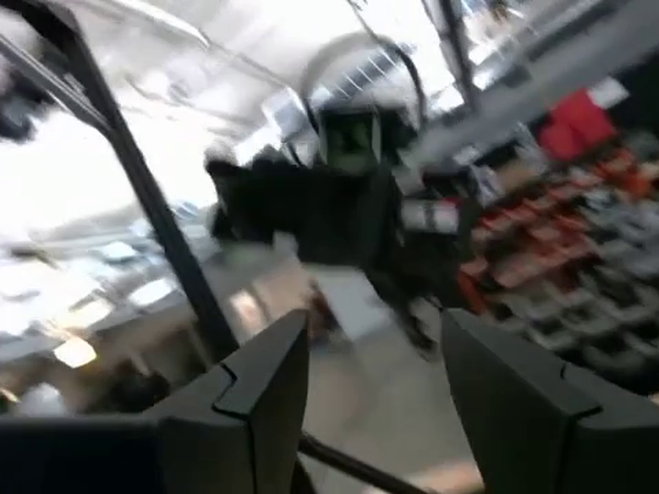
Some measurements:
<question>depth of the spot at (540, 91)
A rough figure will do. Reply in plain English.</question>
<answer>From the viewpoint of this photo, the spot at (540, 91) is 4.3 meters away.</answer>
<question>depth of the spot at (118, 29)
A rough figure will do. Reply in plain English.</question>
<answer>From the viewpoint of this photo, the spot at (118, 29) is 2.7 meters away.</answer>
<question>depth of the spot at (180, 280)
A rough figure will do. Reply in plain English.</question>
<answer>From the viewpoint of this photo, the spot at (180, 280) is 0.7 meters away.</answer>
<question>depth of the spot at (367, 19)
A rough figure will do. Reply in plain English.</question>
<answer>From the viewpoint of this photo, the spot at (367, 19) is 3.7 meters away.</answer>
<question>depth of the spot at (650, 41)
A rough figure will do. Reply in plain English.</question>
<answer>From the viewpoint of this photo, the spot at (650, 41) is 3.8 meters away.</answer>
